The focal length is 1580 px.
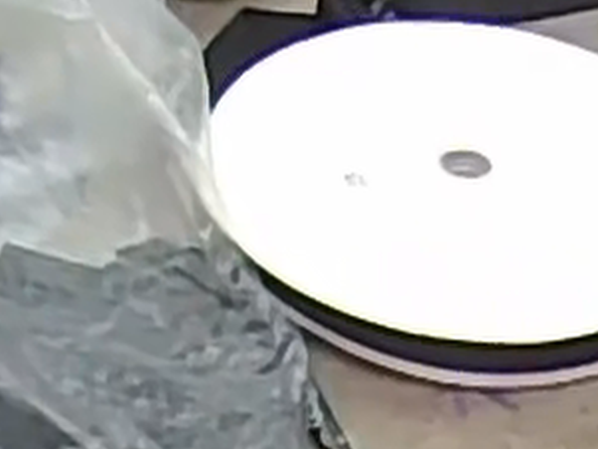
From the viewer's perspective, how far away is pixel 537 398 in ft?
1.769

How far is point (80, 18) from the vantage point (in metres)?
0.548

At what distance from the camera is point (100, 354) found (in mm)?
522

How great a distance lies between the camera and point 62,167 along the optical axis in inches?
23.90

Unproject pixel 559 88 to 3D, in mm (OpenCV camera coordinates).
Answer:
(102, -54, 629)

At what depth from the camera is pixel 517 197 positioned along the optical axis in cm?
60.7

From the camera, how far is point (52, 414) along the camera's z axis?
1.599 ft

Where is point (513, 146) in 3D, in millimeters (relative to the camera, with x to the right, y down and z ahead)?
(81, -30, 606)

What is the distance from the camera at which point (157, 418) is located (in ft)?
1.625

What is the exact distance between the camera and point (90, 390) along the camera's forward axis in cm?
50.2

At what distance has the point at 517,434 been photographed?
0.524 meters

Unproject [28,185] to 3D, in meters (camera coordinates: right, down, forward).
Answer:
(-0.104, -0.015, 0.599)
